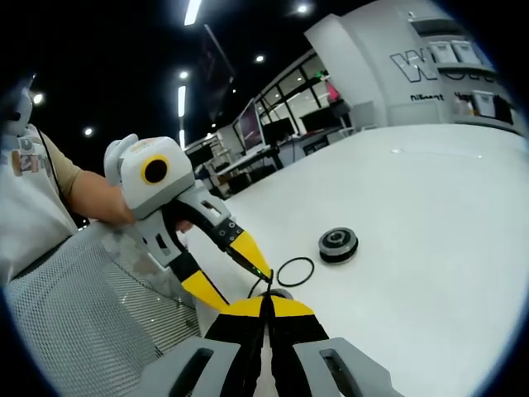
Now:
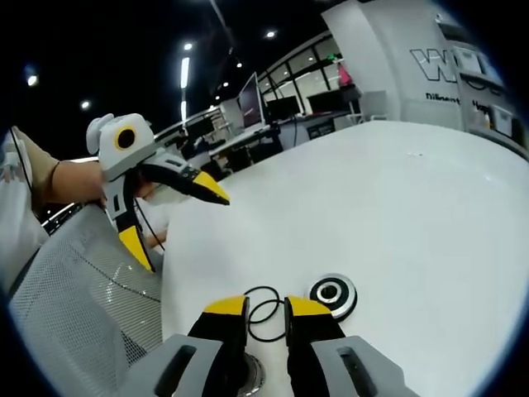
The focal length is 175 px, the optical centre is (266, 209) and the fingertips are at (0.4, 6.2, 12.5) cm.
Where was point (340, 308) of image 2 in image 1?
[345, 246]
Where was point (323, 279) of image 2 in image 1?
[330, 232]
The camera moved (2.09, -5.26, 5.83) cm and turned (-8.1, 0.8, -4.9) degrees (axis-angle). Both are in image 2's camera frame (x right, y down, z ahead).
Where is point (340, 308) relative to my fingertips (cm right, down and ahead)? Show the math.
Same point in image 1: (345, 246)
Lens distortion: too large to triangulate
Estimated depth: about 10.4 cm
Right of the camera: about 5.3 cm
Down from the camera: about 7.2 cm
Offset = (right, down, depth) - fingertips = (5.3, 7.2, 10.4) - (0.4, 6.2, 12.5) = (4.9, 1.0, -2.1) cm
Between the fingers? maybe
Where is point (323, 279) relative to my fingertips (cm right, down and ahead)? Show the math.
Same point in image 1: (330, 232)
Lens distortion: small
Corrected for the turn = (330, 232) rotated by (8.1, -0.8, 4.9) degrees = (325, 212)
Disparity in y = 212 - 279 = -67 px
Pixels from centre = 212 - 209 = 3 px
Depth = (focal length * move down - pixels from centre * move ahead) / disparity = (175 * (-5.26) - 3 * 5.83) / (-67) = (-920.5 - 17.49) / (-67) = -937.99 / (-67) = 14.0 cm
Right of the camera: about 5.0 cm
Down from the camera: about 6.2 cm
Offset = (right, down, depth) - fingertips = (5.0, 6.2, 14.0) - (0.4, 6.2, 12.5) = (4.6, 0.0, 1.5) cm
Between the fingers? maybe
